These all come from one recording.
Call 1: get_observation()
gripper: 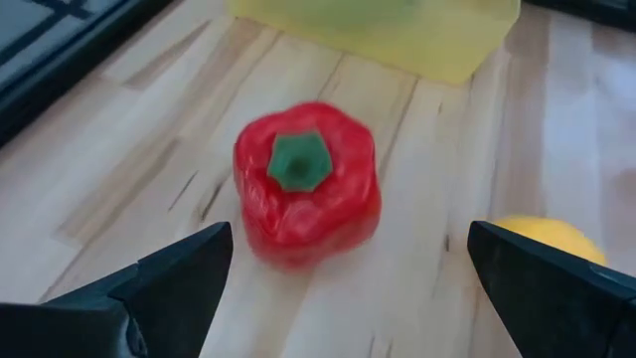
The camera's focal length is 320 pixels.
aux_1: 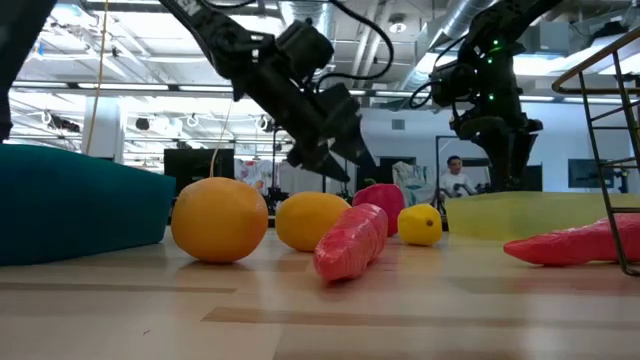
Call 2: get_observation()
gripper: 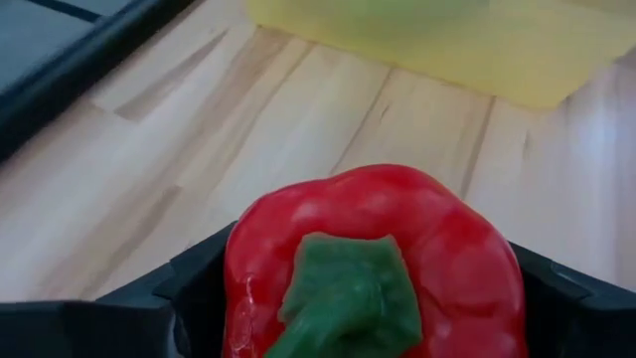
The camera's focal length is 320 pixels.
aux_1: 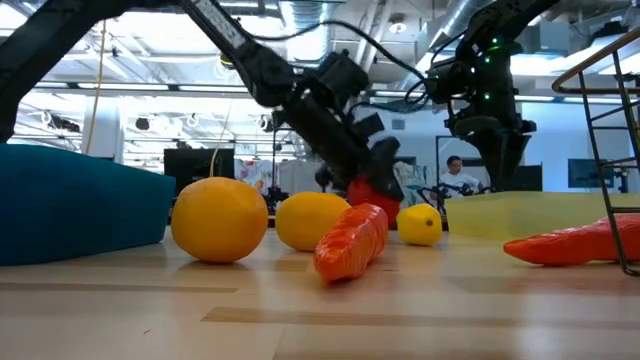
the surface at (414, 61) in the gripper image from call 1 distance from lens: 28.0 cm
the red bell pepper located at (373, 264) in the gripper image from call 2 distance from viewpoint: 7.3 cm
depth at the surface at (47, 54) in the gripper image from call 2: 20.8 cm
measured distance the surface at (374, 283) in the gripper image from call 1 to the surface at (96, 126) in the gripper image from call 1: 22.3 cm
